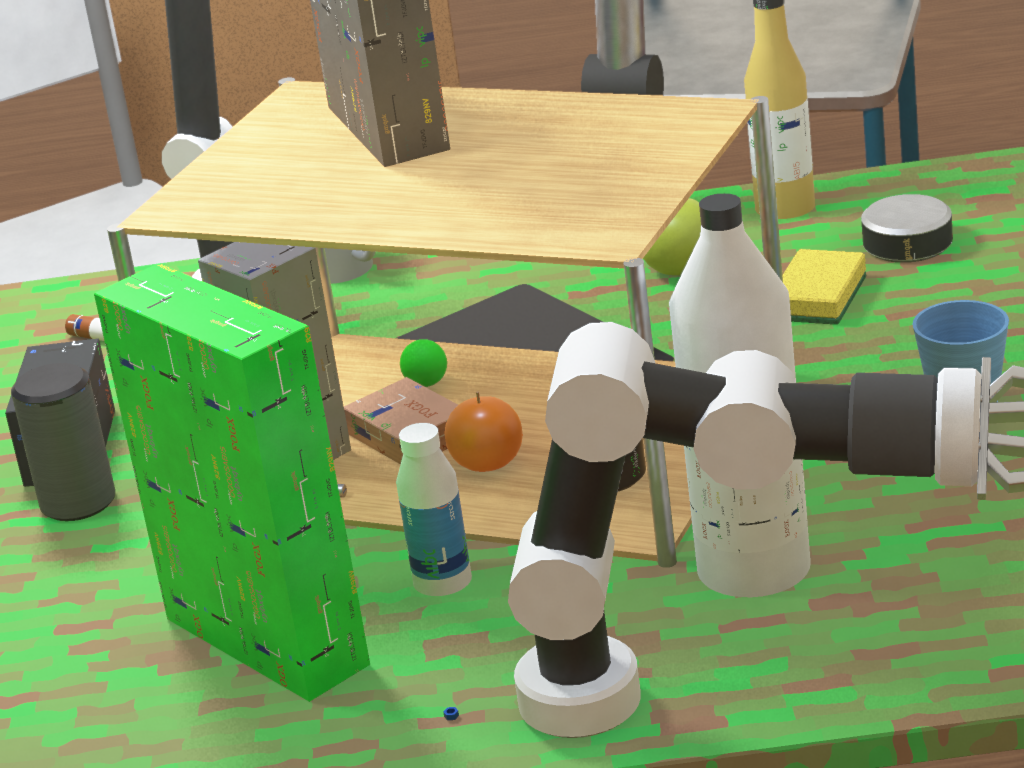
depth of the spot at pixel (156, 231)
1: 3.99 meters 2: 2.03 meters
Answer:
2
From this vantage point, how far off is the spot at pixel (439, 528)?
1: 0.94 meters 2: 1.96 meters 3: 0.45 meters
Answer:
2
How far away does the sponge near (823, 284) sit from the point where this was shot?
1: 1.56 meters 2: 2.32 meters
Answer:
2
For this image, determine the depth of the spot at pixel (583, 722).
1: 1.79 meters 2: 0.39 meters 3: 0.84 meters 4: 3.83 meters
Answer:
1
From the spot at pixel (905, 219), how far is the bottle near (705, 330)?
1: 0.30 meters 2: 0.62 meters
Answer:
2
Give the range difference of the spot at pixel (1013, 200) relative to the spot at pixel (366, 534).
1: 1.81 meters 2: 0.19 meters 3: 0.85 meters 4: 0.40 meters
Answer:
4
